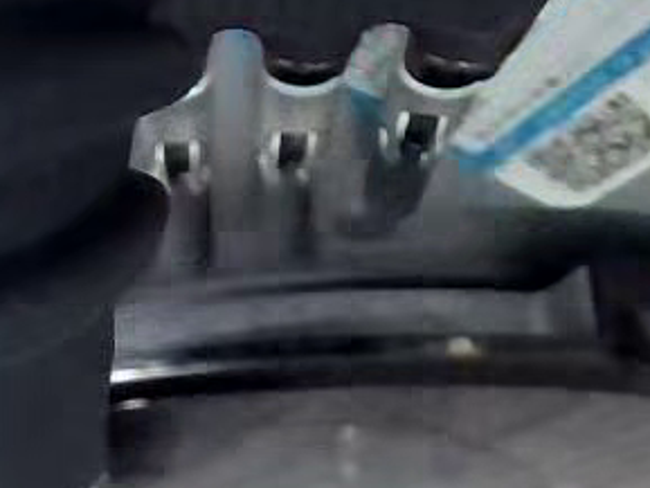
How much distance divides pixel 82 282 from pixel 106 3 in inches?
1.24

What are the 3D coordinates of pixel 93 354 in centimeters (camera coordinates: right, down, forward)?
(-3.2, 1.5, 8.9)

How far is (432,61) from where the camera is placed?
0.111 meters

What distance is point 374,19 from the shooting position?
84 millimetres

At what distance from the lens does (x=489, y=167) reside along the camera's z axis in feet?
0.640

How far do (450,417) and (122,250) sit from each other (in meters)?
0.154

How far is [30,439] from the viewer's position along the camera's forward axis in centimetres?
8.5

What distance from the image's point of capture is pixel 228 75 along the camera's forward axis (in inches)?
4.52

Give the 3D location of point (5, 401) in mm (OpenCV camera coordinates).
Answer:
(-39, 19, 78)

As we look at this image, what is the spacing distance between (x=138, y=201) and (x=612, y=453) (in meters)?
0.217

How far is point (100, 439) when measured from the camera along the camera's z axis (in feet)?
0.337

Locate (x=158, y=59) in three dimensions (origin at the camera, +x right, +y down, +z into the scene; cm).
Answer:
(-1.6, -1.8, 6.5)

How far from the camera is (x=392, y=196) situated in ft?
0.485

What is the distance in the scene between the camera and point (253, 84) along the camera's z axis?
12.4cm

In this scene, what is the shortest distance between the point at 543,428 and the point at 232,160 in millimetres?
142

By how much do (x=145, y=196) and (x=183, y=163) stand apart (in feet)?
0.157

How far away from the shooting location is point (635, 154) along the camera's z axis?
0.192 m
